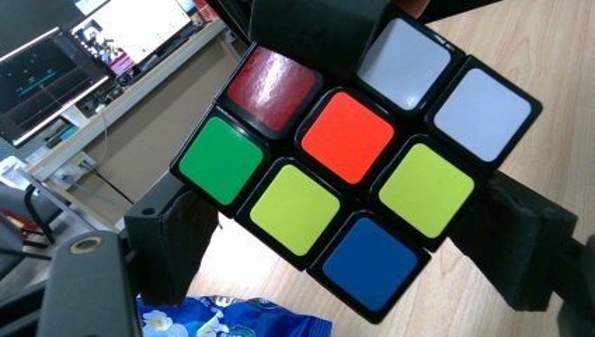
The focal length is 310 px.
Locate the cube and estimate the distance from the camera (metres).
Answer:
(347, 138), 0.066 metres

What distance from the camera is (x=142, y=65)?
6.155 ft

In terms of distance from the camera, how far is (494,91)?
65 millimetres

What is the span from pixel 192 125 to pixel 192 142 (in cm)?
173.7

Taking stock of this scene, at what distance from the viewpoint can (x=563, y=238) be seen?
6.5 cm

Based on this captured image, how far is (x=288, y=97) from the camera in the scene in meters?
0.07

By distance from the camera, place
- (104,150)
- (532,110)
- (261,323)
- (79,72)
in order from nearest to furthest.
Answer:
(532,110) → (261,323) → (104,150) → (79,72)

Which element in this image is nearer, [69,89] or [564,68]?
[564,68]

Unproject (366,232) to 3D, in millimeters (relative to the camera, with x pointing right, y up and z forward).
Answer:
(16, -14, 68)

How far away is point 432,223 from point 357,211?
0.67 inches

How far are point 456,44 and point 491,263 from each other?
0.34 m

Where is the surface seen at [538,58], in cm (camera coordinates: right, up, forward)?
(20.7, 9.4, 25.9)

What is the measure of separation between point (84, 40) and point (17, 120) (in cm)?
54.9

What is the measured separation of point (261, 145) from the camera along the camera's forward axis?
0.224 ft

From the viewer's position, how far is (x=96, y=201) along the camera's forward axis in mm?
1394

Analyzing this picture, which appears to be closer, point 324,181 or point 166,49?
point 324,181

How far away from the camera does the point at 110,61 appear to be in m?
1.77

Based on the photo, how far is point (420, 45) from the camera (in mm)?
64
